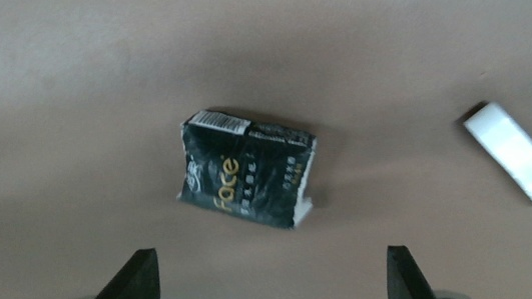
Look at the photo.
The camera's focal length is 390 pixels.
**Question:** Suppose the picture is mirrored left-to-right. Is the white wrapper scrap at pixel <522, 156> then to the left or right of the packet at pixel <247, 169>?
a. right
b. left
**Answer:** b. left

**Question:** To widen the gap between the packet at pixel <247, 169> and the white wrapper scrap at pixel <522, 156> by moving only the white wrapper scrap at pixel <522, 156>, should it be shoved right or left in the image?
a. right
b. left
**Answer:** a. right

